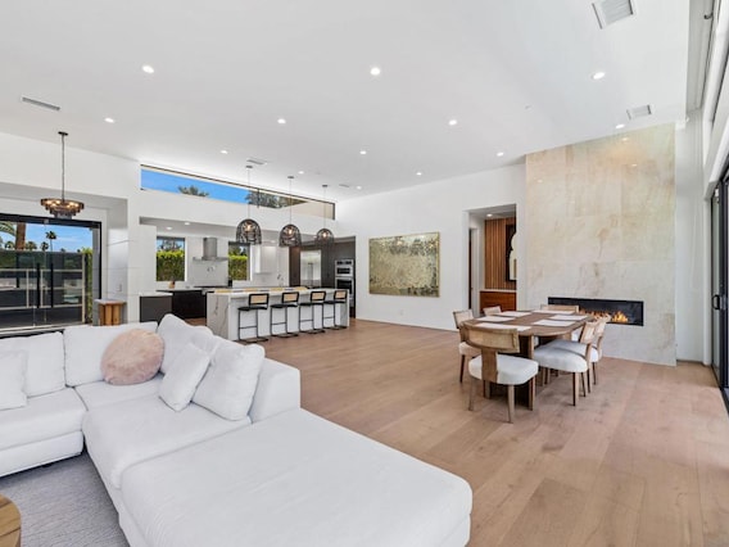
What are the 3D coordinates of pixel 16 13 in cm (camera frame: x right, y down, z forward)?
(-296, -221, 296)

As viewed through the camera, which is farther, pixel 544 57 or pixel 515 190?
pixel 515 190

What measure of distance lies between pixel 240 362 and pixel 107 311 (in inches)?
236

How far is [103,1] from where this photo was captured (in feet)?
9.30

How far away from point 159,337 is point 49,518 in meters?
1.43

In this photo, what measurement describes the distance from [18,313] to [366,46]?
8135 millimetres

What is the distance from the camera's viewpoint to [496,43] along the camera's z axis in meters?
3.39

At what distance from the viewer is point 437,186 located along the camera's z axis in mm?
8629

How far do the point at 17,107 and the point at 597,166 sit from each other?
8.52 m

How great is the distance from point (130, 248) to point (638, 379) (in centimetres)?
852

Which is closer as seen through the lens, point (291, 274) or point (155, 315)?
point (155, 315)

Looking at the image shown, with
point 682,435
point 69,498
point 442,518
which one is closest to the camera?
point 442,518

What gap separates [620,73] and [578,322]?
2.80 m

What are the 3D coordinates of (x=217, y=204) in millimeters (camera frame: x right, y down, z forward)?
(-3434, -1603, 8214)

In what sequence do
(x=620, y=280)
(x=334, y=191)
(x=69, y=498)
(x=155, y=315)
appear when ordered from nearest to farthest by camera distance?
(x=69, y=498), (x=620, y=280), (x=155, y=315), (x=334, y=191)

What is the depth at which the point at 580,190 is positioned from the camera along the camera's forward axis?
6017 mm

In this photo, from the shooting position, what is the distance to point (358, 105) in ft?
15.3

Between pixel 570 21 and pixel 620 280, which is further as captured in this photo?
pixel 620 280

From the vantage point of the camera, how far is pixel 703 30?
3.56m

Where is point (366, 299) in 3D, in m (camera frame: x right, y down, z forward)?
(0.05, 0.75, 10.13)

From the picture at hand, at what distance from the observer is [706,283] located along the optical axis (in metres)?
5.30

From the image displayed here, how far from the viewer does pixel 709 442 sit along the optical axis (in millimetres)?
2891

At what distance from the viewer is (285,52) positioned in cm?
351
